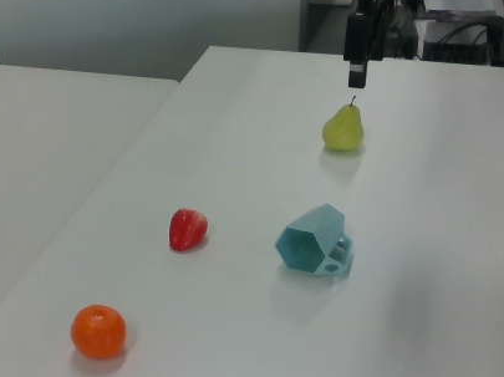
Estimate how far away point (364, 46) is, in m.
0.93
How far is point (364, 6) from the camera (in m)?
0.94
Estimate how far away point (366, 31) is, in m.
0.92
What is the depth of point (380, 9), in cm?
95.9
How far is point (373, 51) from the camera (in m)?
1.05
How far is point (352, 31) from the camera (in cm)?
93.2
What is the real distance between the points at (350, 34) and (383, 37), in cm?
12.4
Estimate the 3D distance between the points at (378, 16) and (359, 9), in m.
0.03
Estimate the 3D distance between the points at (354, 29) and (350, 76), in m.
0.07
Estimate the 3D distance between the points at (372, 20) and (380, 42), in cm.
10.0
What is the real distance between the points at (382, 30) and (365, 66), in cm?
9.5
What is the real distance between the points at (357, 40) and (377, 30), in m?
0.04
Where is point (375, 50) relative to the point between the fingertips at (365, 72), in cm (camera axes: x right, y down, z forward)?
1.9, -3.6, 2.1
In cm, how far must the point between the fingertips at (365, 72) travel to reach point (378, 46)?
4.9
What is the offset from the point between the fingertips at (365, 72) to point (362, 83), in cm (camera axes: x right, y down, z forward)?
-1.4, 2.4, -4.2
